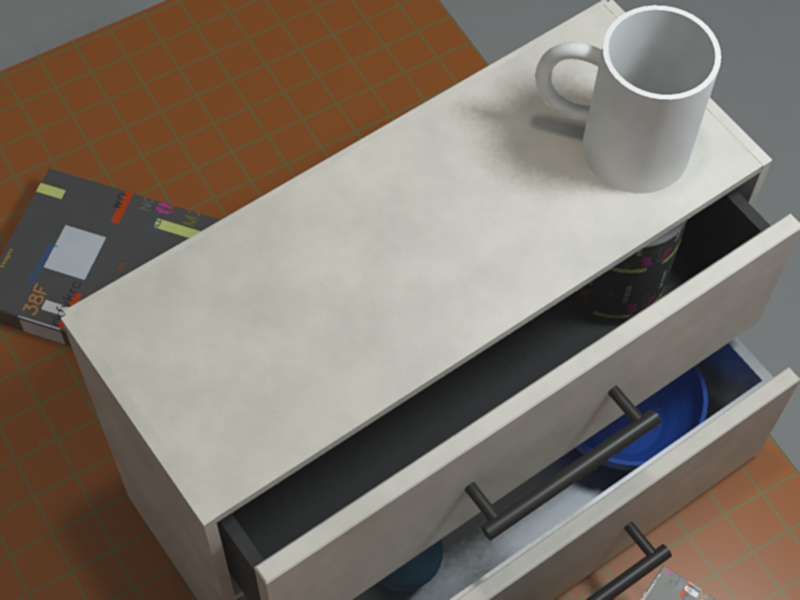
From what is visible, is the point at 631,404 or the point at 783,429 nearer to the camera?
the point at 631,404

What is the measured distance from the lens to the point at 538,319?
1.055 m

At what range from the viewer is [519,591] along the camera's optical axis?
39.72 inches

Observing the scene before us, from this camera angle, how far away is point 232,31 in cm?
136.2

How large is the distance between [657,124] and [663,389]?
1.119ft

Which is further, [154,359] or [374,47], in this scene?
[374,47]

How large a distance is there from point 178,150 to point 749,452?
0.537 meters

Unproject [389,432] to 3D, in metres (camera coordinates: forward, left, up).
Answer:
(1.012, 0.007, -0.088)

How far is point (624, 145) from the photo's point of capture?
35.71 inches

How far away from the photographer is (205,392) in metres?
0.875

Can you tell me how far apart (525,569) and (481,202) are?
240 millimetres

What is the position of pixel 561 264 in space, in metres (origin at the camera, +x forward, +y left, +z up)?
(0.920, -0.098, 0.022)

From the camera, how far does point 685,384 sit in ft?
3.794

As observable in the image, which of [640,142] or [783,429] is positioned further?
[783,429]

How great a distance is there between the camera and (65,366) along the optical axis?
1.197m

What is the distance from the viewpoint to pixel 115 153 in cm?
129.6
